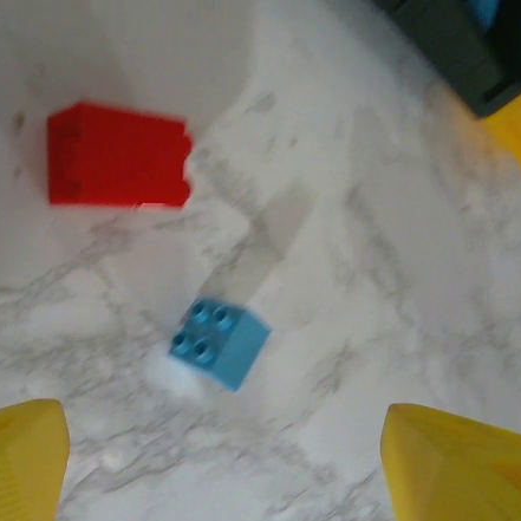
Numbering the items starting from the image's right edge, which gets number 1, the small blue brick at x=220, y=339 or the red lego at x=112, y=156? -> The small blue brick.
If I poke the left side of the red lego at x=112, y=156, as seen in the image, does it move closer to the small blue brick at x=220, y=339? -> Yes.
